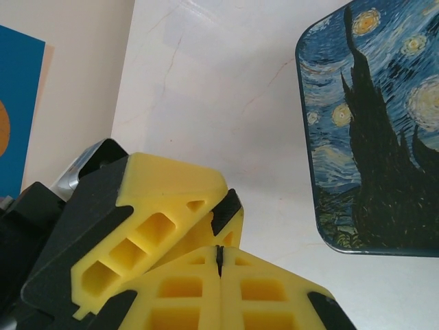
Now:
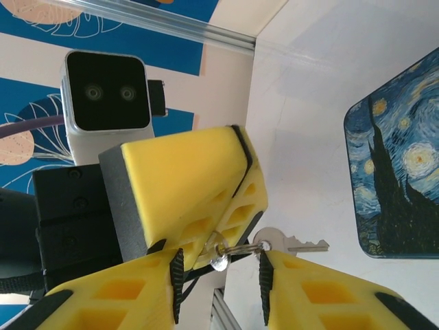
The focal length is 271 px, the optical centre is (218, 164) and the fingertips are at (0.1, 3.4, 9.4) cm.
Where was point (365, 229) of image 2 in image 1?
[330, 211]
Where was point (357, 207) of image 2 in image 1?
[316, 177]
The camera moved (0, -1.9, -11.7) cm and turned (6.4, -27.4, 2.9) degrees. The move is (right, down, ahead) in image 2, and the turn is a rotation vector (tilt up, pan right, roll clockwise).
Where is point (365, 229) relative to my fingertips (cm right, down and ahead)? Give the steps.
Match in image 1: (330, 211)
Lens distortion: small
With the camera's turn undone = (330, 211) rotated by (-6.4, 27.4, -2.9) degrees = (553, 259)
Parallax in x = 553 - 365 = 188 px
Pixels from centre = 553 - 218 = 335 px
Depth = (focal length × move right - pixels from centre × move ahead) / parallax = (271 × 0 - 335 × (-11.7)) / 188 = (0 - (-3919.5)) / 188 = 3919.5 / 188 = 20.8 cm
Right of the camera ≈ 11.4 cm
Down from the camera ≈ 5.1 cm
From the fingertips = (right, down, depth) - fingertips = (11.4, 5.1, 20.8) - (0.1, 3.4, 9.4) = (11.3, 1.7, 11.4) cm
Would closing now pinch that exact spot? no
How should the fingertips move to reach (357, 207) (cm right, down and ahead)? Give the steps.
Match in image 1: (316, 177)
Lens distortion: small
With the camera's turn undone = (316, 177) rotated by (-6.4, 27.4, -2.9) degrees = (517, 208)
Parallax in x = 517 - 357 = 160 px
Pixels from centre = 517 - 218 = 299 px
Depth = (focal length × move right - pixels from centre × move ahead) / parallax = (271 × 0 - 299 × (-11.7)) / 160 = (0 - (-3498.3)) / 160 = 3498.3 / 160 = 21.9 cm
Right of the camera ≈ 11.4 cm
Down from the camera ≈ 3.5 cm
From the fingertips = (right, down, depth) - fingertips = (11.4, 3.5, 21.9) - (0.1, 3.4, 9.4) = (11.3, 0.1, 12.5) cm
Would closing now pinch that exact spot? no
